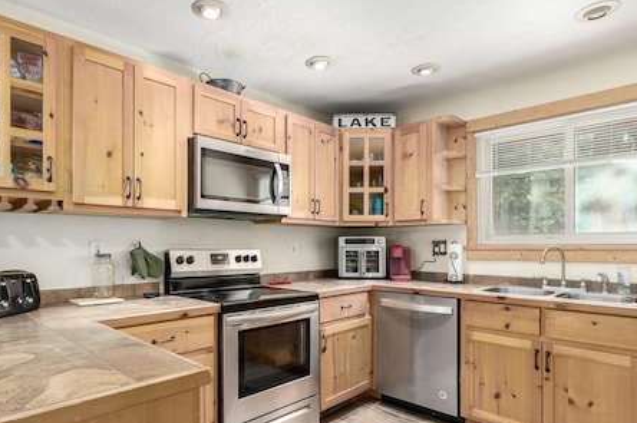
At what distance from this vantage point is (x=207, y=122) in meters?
2.43

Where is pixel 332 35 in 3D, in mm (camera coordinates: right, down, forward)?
(60, -994, 2385)

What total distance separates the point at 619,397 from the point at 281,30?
2637 mm

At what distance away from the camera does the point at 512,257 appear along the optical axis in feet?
10.2

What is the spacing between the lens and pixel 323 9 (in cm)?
212

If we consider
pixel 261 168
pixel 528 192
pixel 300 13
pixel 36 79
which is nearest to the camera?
pixel 36 79

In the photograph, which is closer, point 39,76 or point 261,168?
point 39,76

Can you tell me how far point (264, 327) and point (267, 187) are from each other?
96 centimetres

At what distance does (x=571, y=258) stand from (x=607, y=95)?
1.05 m

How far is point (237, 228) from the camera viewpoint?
293 cm

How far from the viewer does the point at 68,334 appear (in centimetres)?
121

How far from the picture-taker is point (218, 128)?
8.17 feet

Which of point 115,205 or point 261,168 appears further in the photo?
point 261,168

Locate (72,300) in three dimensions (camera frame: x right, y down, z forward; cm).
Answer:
(-133, 48, 196)

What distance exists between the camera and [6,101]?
1.64 m

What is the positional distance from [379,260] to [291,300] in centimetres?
127

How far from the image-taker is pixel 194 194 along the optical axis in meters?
2.26

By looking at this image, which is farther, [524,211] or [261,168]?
[524,211]

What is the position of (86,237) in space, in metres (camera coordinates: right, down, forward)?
(-1.32, 0.15, 2.12)

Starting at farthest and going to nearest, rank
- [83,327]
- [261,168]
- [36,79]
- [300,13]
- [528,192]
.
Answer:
[528,192]
[261,168]
[300,13]
[36,79]
[83,327]

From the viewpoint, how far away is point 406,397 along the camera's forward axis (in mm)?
2848

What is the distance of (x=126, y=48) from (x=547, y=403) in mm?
3228

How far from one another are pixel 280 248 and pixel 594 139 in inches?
89.8
